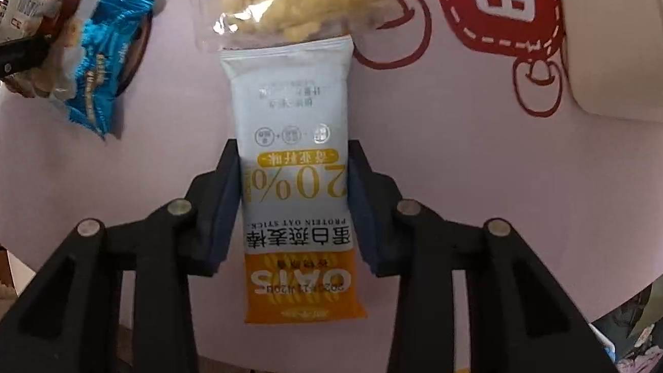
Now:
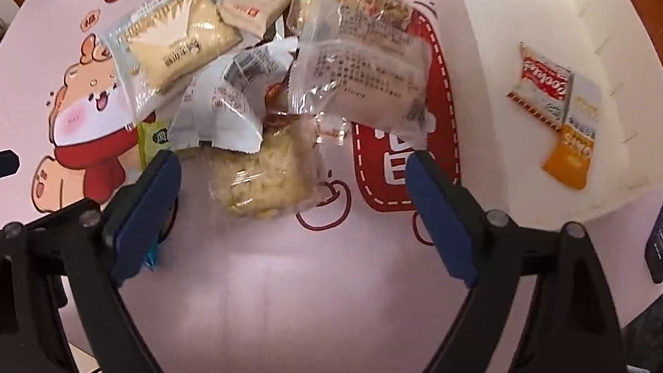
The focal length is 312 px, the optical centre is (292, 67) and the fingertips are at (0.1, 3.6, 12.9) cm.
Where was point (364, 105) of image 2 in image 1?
out of view
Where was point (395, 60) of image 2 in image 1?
out of view
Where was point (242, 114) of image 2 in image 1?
out of view
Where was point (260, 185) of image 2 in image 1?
out of view
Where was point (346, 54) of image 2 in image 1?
out of view
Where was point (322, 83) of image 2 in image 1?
out of view
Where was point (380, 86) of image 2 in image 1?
out of view
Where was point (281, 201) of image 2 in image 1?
[331, 2]
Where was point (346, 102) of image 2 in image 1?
out of view
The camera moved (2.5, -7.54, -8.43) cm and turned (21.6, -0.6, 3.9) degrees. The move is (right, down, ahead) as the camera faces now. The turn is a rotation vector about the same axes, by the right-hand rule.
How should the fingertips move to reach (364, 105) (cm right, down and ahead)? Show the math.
In image 1: out of view, so can't triangulate
Depth ≈ 21.4 cm
Right of the camera ≈ 5.1 cm
Down from the camera ≈ 2.7 cm
Offset = (right, down, depth) - fingertips = (5.1, 2.7, 21.4) - (0.1, 3.6, 12.9) = (5.0, -0.9, 8.5) cm
Between the fingers? no
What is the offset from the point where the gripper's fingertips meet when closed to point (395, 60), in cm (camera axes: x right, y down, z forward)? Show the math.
In image 1: out of view, so can't triangulate
Depth ≈ 22.6 cm
Right of the camera ≈ 7.7 cm
Down from the camera ≈ -0.5 cm
Offset = (right, down, depth) - fingertips = (7.7, -0.5, 22.6) - (0.1, 3.6, 12.9) = (7.6, -4.1, 9.7) cm
Between the fingers? no
